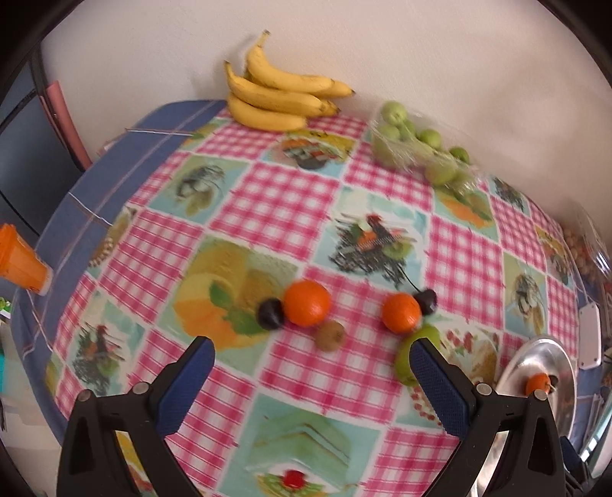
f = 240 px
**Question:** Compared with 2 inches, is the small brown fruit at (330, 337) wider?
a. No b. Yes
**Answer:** a

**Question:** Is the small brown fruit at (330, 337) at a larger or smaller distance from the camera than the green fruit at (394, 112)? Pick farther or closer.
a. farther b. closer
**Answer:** b

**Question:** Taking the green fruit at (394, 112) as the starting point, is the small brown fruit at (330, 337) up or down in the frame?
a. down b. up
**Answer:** a

